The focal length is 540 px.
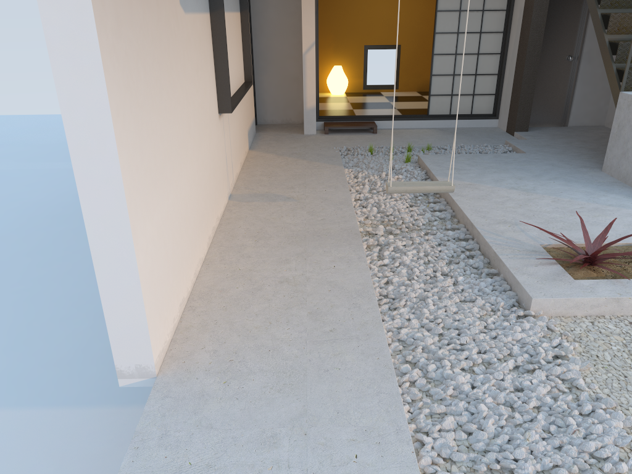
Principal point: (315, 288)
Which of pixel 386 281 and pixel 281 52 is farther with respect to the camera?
pixel 281 52

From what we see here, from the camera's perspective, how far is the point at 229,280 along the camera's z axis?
3341mm

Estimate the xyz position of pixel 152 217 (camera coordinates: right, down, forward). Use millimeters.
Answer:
(-732, -318, 2443)

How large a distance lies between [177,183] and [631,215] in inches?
132

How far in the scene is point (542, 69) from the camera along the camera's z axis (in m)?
7.09

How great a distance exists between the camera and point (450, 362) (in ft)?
8.48

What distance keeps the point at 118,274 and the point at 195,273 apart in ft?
3.63

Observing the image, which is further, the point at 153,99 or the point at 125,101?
the point at 153,99

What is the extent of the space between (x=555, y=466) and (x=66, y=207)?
6513mm

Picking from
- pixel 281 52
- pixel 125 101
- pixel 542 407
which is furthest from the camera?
pixel 281 52

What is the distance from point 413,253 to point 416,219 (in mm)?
762

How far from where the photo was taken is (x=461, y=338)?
2.73m

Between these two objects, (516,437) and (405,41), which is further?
(405,41)

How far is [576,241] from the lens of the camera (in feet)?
12.1

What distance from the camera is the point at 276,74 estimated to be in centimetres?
772

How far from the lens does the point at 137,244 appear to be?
2.23 m

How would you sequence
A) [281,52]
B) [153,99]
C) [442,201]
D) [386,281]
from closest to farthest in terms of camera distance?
1. [153,99]
2. [386,281]
3. [442,201]
4. [281,52]

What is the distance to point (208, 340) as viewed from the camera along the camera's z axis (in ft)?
8.96

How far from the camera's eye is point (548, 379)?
8.15 feet

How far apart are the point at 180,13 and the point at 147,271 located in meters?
1.63

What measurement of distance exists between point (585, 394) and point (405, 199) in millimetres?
2817

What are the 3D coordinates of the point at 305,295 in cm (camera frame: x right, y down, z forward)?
(-6, 4, 316)

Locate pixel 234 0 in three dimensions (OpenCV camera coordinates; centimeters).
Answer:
(-79, -277, 524)
